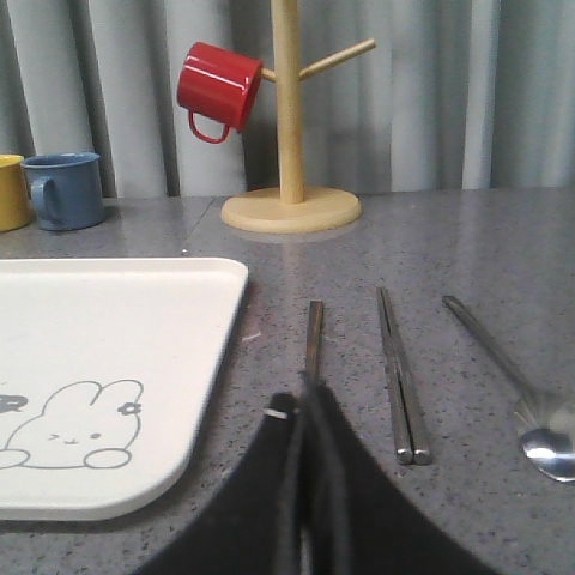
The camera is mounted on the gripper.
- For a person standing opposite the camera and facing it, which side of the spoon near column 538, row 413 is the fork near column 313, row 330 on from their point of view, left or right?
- Right.
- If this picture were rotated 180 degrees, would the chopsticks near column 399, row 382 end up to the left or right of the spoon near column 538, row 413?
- Right.
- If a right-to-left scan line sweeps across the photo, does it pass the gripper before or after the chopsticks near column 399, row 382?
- After.
